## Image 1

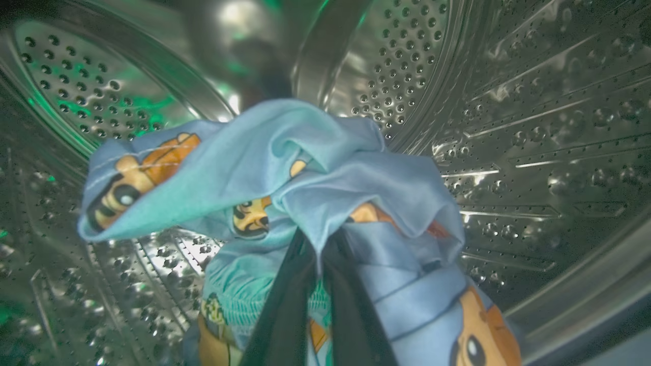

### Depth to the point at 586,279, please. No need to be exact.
10 cm

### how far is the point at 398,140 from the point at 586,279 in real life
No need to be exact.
24 cm

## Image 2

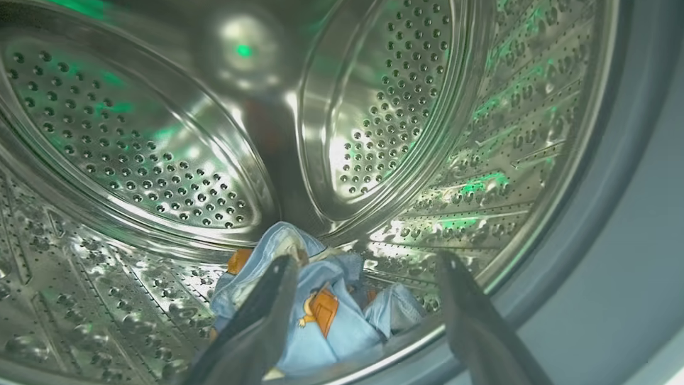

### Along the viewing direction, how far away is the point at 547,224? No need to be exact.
15 cm

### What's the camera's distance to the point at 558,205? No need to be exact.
14 cm

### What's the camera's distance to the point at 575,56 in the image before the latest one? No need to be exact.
18 cm

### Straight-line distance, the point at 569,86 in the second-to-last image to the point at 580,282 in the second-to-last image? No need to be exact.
16 cm

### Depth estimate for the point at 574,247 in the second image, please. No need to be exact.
13 cm

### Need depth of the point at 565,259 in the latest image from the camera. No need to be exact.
14 cm

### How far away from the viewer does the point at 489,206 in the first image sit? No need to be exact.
24 cm

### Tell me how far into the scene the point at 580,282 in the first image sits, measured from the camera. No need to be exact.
10 cm

